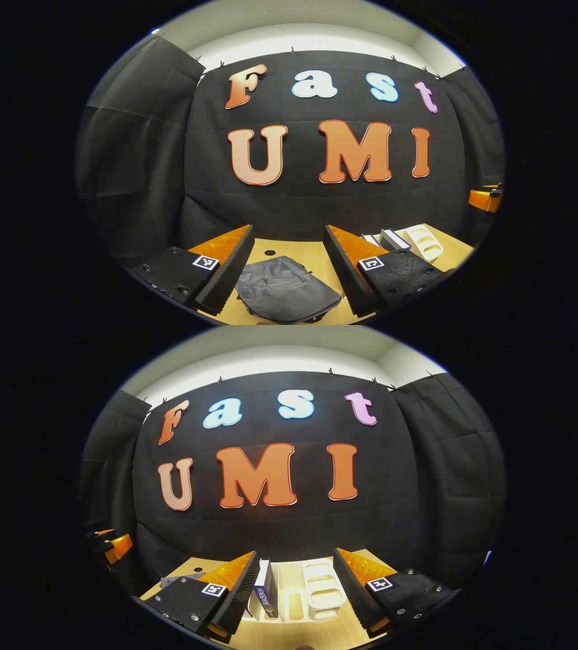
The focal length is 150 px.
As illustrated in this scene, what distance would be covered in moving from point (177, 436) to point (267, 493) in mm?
723

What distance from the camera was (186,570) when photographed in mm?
557

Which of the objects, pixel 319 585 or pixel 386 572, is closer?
pixel 386 572

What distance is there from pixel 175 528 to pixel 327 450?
3.388 feet

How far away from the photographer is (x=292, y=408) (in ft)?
2.295

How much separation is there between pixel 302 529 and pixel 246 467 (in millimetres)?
446

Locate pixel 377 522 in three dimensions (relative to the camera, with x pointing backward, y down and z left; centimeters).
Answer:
(-75.2, 22.1, -52.7)

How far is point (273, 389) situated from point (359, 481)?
0.806m

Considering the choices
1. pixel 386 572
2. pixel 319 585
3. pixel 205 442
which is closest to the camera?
pixel 386 572

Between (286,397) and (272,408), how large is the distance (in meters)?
0.130

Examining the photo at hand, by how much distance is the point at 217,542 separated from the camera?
2.254 ft

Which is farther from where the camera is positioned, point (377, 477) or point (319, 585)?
point (377, 477)

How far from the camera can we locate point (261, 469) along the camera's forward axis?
2.198ft

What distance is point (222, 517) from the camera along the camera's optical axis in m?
0.669

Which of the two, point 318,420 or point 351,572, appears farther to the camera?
point 318,420

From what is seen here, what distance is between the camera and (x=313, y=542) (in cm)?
73.1

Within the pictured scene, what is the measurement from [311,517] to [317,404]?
720mm

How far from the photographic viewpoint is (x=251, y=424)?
0.663m

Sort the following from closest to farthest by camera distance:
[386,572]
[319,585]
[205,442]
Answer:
[386,572], [319,585], [205,442]

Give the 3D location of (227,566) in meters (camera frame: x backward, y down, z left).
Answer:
(-0.105, 0.078, 0.057)

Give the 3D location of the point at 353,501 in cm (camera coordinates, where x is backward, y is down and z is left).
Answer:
(-73.3, 6.5, -34.4)

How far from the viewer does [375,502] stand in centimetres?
74.2

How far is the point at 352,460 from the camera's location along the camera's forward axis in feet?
2.350
